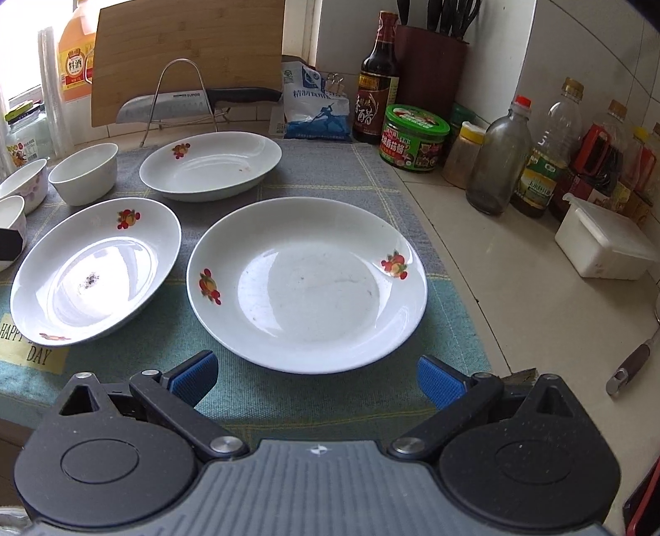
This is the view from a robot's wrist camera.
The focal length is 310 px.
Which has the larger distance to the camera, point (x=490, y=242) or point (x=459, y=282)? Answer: Point (x=490, y=242).
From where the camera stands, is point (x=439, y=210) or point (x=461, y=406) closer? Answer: Point (x=461, y=406).
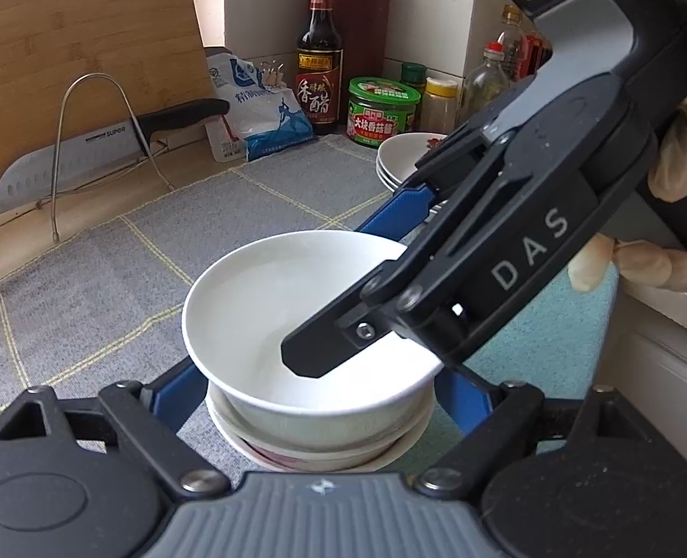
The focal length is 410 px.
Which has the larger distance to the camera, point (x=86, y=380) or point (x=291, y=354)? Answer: Point (x=86, y=380).
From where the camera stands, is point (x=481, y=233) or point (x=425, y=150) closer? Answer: Point (x=481, y=233).
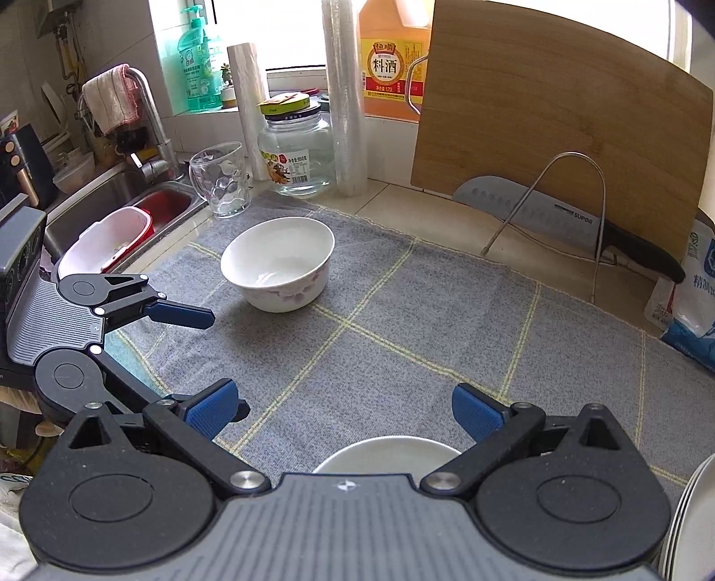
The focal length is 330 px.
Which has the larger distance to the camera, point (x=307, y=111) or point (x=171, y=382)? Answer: Point (x=307, y=111).
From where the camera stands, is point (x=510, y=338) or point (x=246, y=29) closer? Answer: Point (x=510, y=338).
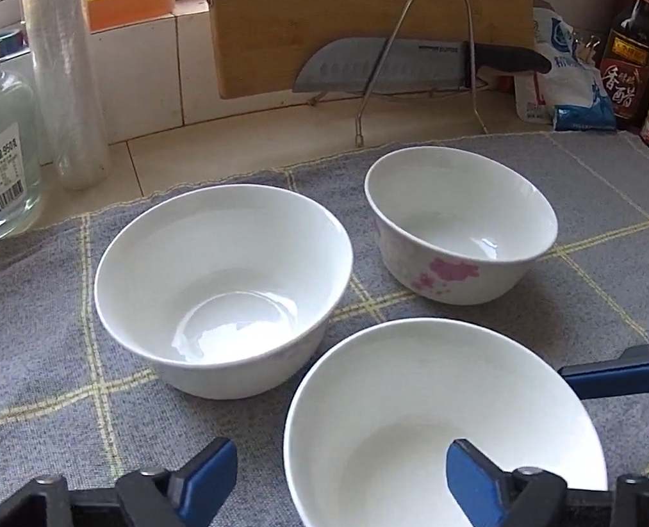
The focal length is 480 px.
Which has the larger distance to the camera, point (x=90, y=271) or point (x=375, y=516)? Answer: Point (x=90, y=271).
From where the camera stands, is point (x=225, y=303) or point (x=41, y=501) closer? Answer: Point (x=41, y=501).
